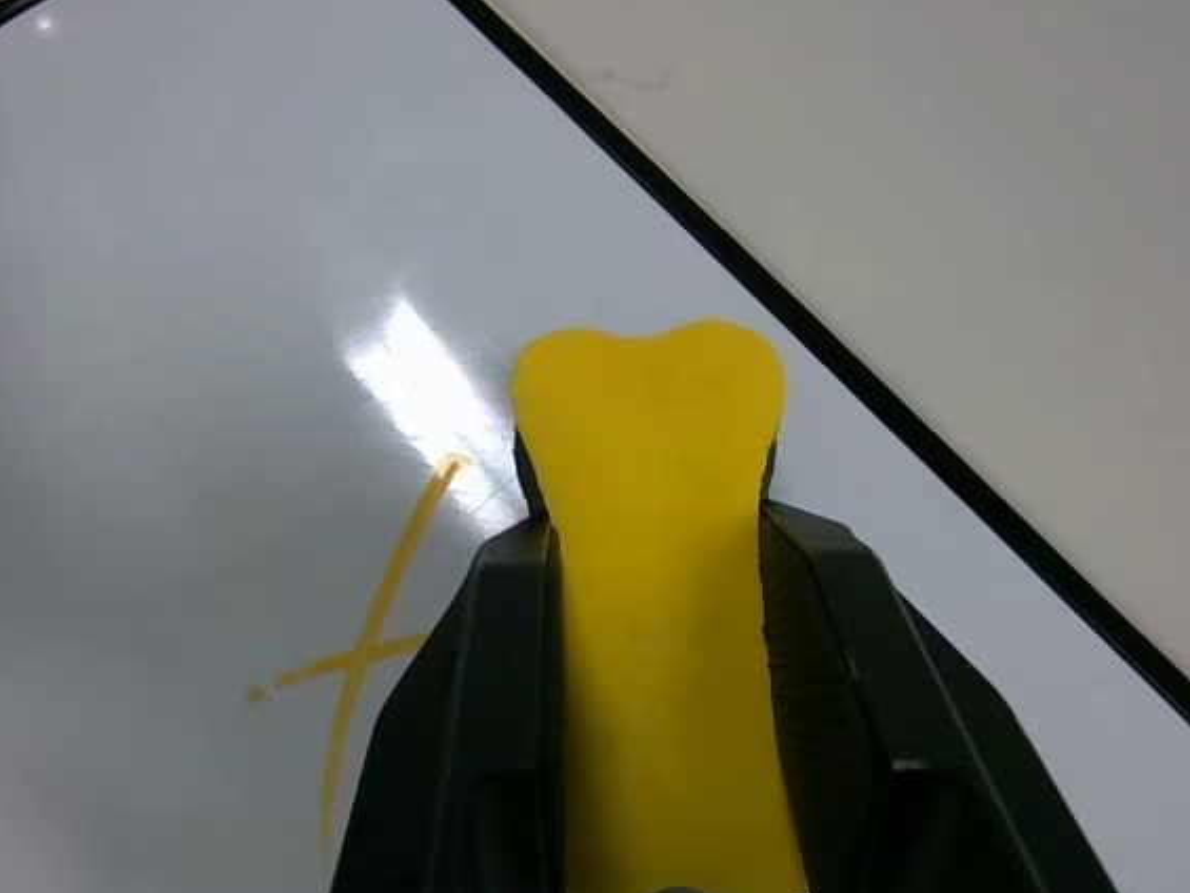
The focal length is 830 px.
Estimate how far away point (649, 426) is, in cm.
9.7
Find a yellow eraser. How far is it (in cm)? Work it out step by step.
Location: (649, 594)
Edges: (646, 336), (671, 885)
Apparent size = √((671 - 646)² + (885 - 336)²) = 550 px
Physical size ≈ 6.1 cm
Depth = focal length × physical size / apparent size = 830 × 6.1 / 550 = 9.2 cm
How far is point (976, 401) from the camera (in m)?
0.117
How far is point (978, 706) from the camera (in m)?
0.065
